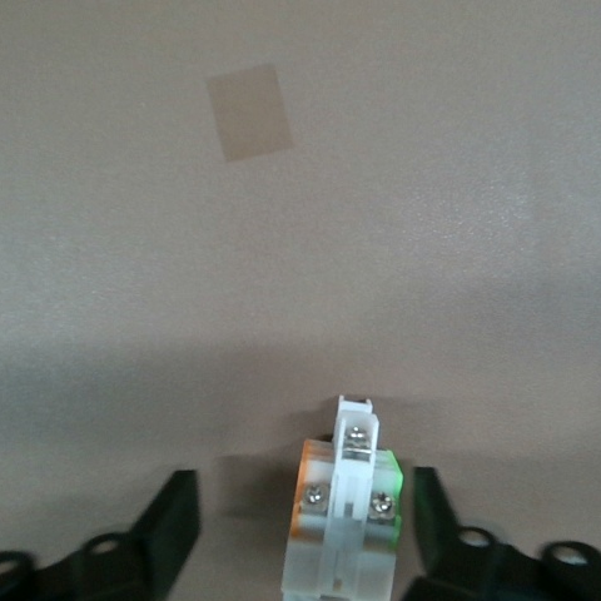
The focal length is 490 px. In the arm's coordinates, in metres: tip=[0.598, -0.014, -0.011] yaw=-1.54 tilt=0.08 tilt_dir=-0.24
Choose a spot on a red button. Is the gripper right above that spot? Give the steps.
Red button: at (344, 526)
Where the gripper would land: (306, 489)
Error right in the image ≈ 0.012 m
Error up in the image ≈ 0.001 m
Image right, in the arm's axes = (cos(yaw), sin(yaw)) = (cos(-1.54), sin(-1.54)) = (0.031, -1.000)
Image up, in the arm's axes = (-sin(yaw), cos(yaw)) = (1.000, 0.031)
Move = error right * image right + error up * image up = 0.012 * (0.031, -1.000) + 0.001 * (1.000, 0.031) = (0.001, -0.012) m
Target = tip + move = (0.598, -0.014) + (0.001, -0.012) = (0.599, -0.026) m
Distance to move = sqrt(0.001^2 + (-0.012)^2) = 0.012 m
Lined up (within 0.02 m)? 0.012 < 0.02, so yes
